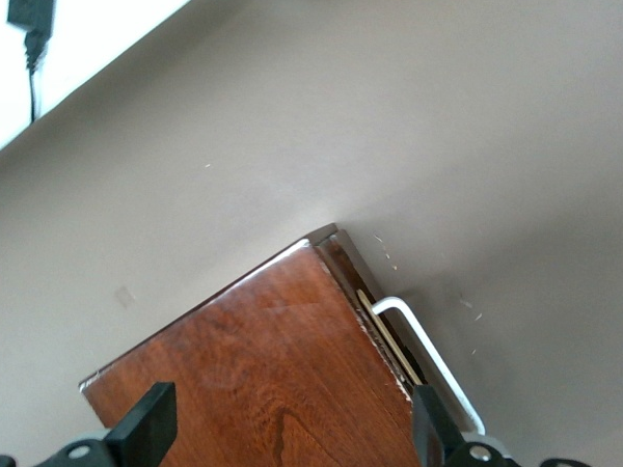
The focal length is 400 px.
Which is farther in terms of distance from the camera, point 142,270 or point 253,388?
point 142,270

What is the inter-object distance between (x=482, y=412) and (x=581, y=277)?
21.6 centimetres

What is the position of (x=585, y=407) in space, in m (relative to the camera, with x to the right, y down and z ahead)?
(0.352, 0.224, 0.500)

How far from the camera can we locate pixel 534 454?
51.4cm

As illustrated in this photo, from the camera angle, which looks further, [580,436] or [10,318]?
[10,318]

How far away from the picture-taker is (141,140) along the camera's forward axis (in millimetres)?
567

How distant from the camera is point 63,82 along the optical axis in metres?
0.501

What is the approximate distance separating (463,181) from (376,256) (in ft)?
0.480

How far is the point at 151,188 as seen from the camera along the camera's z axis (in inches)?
22.43

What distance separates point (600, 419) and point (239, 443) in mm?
462

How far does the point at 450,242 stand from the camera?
1.680 feet

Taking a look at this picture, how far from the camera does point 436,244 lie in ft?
1.690

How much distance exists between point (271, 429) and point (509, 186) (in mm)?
393

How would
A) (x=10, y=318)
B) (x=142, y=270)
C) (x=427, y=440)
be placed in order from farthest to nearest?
(x=10, y=318)
(x=142, y=270)
(x=427, y=440)

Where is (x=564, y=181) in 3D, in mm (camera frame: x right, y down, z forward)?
(311, -64, 485)

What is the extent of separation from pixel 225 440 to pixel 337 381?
0.381 feet

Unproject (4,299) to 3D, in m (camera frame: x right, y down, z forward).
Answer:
(-0.470, 0.101, 0.620)

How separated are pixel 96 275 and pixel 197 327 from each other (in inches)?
12.93

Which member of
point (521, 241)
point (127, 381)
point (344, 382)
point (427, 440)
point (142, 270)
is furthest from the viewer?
point (142, 270)

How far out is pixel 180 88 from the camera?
1.814ft

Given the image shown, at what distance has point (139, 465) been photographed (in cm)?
12.2

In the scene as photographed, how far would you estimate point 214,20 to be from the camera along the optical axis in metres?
0.539
